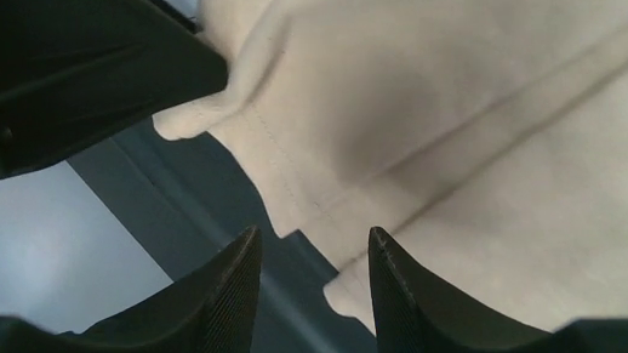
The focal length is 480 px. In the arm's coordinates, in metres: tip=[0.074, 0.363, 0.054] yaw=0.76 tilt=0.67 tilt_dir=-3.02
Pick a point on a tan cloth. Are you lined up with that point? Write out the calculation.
Tan cloth: at (432, 40)
Going straight down, the gripper lands at: (367, 189)
Error right in the image ≈ 0.019 m
Error up in the image ≈ 0.056 m
Image right, in the arm's axes = (cos(yaw), sin(yaw)) = (cos(0.76), sin(0.76)) = (0.725, 0.689)
Image up, in the arm's axes = (-sin(yaw), cos(yaw)) = (-0.689, 0.725)
Move = error right × image right + error up × image up = 0.019 × (0.725, 0.689) + 0.056 × (-0.689, 0.725) = (-0.025, 0.054) m
New position = tip + move = (0.074, 0.363) + (-0.025, 0.054) = (0.049, 0.417) m
Length of the move = √((-0.025)² + 0.054²) = 0.060 m
Lined up (within 0.02 m)? 0.060 ≥ 0.02, so no
